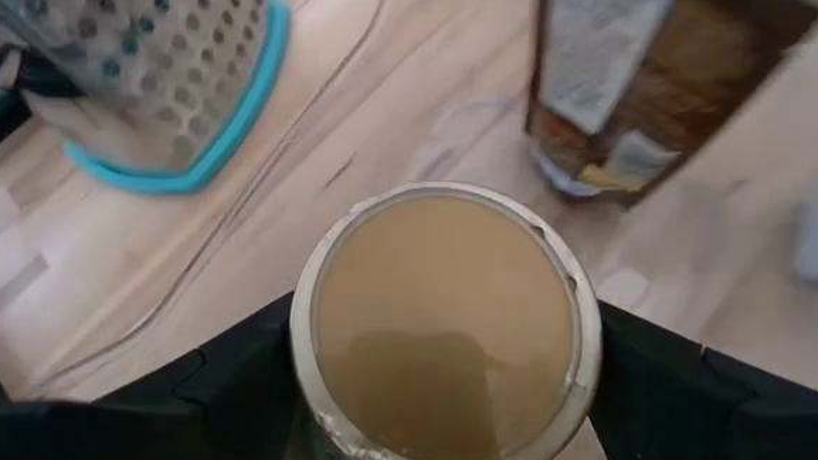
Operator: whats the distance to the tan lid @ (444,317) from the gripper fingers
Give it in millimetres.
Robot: Roughly 24 mm.
